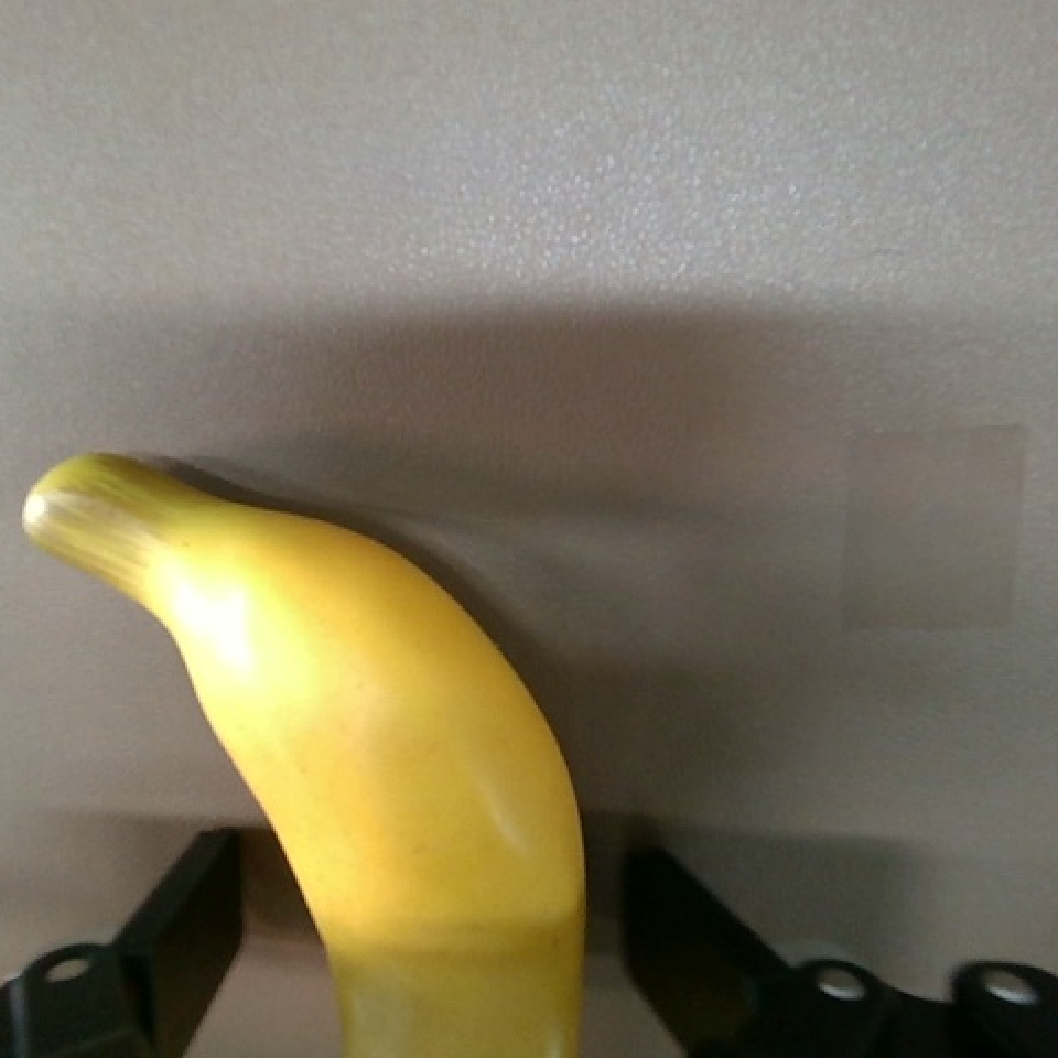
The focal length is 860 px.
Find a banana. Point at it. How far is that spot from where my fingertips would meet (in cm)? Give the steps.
Where the fingertips would meet: pixel (442, 861), depth: about 16.4 cm
Banana: pixel (391, 772), depth: about 10.4 cm
Forward = object depth - fingertip depth = 10.4 - 16.4 = -6.0 cm
Right of the fingertips: about -0.2 cm
Down from the fingertips: about -3.4 cm
Straight-line distance = sqrt(forward^2 + right^2 + down^2) = sqrt((-6.0)^2 + (-0.2)^2 + (-3.4)^2) = 6.9 cm
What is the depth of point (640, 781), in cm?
13.4
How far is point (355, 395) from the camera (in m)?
0.12
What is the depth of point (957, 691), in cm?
12.4
